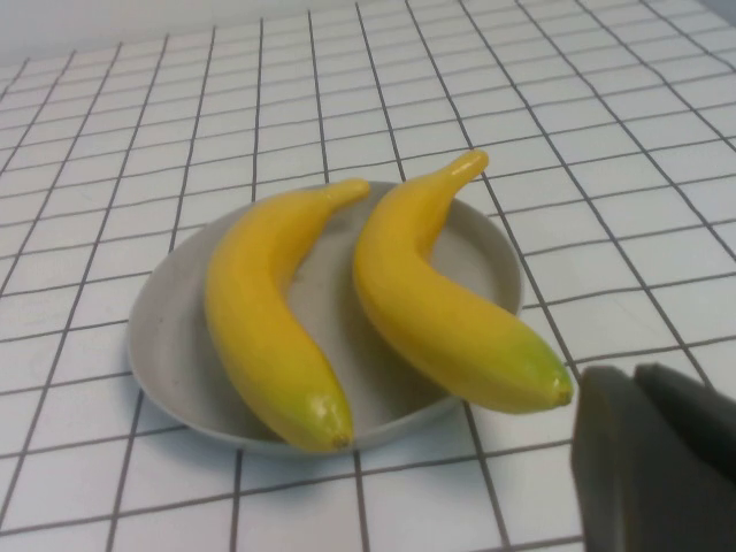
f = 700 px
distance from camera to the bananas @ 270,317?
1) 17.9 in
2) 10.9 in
2
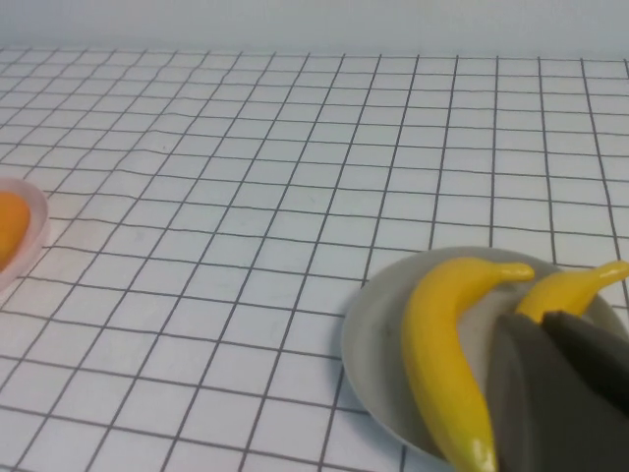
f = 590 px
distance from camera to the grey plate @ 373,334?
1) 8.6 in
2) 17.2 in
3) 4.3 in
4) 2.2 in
2
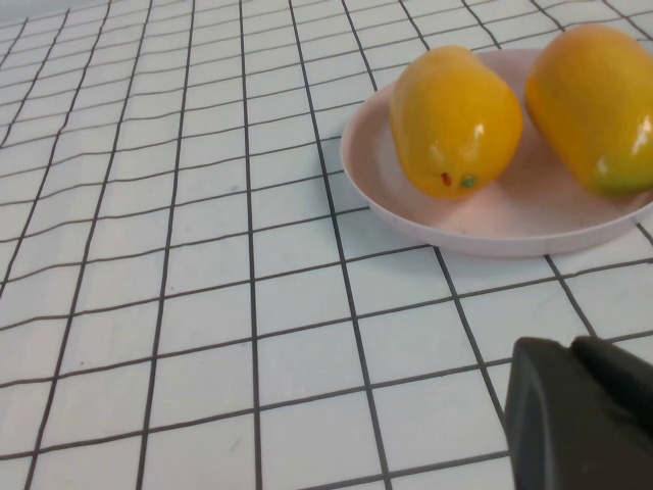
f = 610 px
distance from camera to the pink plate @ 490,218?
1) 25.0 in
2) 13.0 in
2
